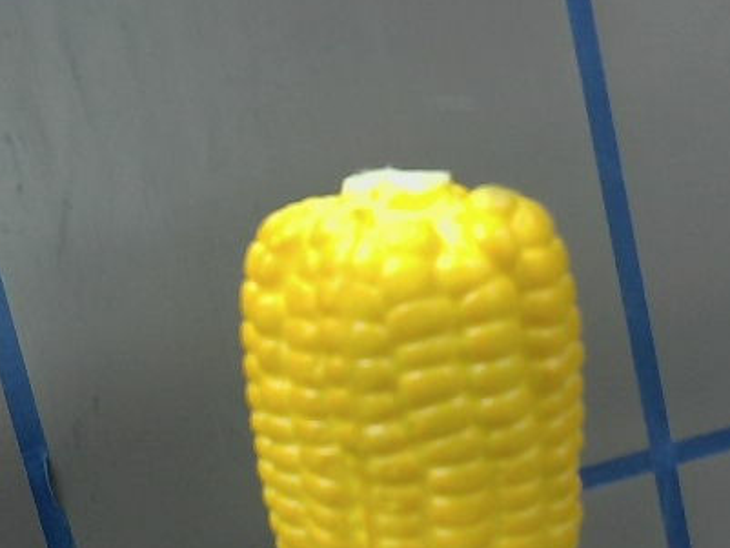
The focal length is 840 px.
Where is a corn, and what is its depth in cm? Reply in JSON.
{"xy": [412, 324], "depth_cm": 10.6}
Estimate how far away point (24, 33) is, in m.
0.301
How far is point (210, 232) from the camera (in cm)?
31.5
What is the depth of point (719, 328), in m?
0.343
